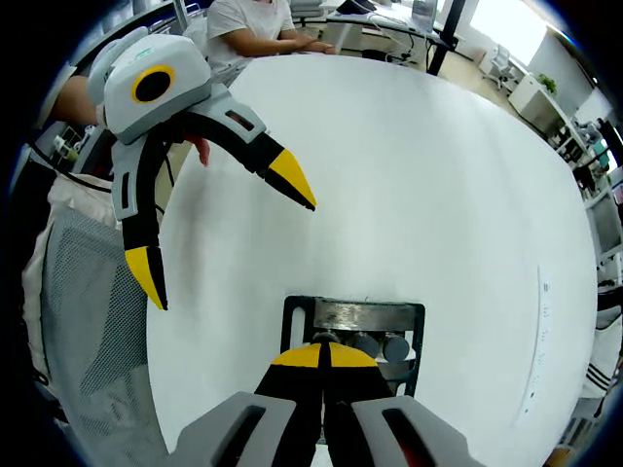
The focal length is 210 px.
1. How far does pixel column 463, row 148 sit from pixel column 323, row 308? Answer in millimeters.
Looks like 323 millimeters.
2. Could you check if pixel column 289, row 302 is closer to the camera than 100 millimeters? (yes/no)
No.
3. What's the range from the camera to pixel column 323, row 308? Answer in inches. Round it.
Somewhere near 6 inches.
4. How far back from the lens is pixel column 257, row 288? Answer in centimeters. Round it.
20 centimeters, roughly.
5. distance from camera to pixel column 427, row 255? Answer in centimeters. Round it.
Roughly 20 centimeters from the viewpoint.
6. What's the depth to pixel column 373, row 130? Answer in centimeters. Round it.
Somewhere near 25 centimeters.
